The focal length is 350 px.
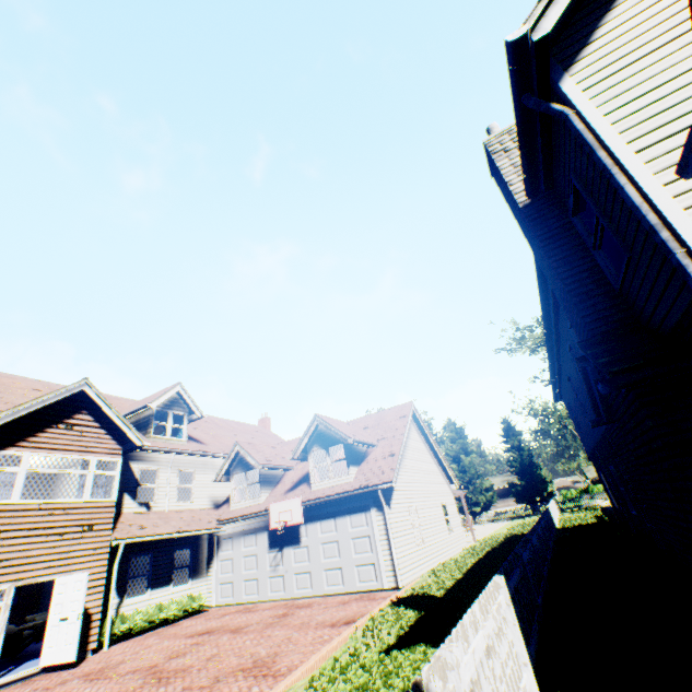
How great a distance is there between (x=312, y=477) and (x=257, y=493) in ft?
36.0

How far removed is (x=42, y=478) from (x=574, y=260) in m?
24.0

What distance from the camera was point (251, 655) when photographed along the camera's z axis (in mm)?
8421

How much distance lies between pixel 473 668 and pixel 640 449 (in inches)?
155

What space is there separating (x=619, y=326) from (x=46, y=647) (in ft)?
55.1

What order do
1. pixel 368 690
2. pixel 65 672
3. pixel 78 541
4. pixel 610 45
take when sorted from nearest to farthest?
pixel 610 45 → pixel 368 690 → pixel 65 672 → pixel 78 541

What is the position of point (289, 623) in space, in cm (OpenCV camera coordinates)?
(-174, 848, 1068)

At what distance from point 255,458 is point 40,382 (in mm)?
11905

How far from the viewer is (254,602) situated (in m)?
15.2

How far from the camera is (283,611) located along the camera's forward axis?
12445 millimetres

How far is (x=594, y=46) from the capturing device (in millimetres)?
4264

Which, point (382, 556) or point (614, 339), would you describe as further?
point (382, 556)

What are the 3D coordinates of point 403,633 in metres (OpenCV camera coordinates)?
(1.28, 6.39, 7.76)

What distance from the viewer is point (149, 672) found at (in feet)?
28.1

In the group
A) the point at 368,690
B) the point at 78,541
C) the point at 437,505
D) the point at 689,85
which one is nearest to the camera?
the point at 689,85

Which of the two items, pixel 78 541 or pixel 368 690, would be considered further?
pixel 78 541

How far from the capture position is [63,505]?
1211 centimetres

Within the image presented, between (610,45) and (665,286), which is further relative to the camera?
(610,45)

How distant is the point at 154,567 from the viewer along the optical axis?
14.9 m

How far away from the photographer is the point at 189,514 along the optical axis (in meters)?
16.8

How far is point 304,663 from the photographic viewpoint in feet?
23.5

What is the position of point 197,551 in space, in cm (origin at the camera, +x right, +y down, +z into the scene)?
(-715, 989, 1681)

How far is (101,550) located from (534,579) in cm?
1399
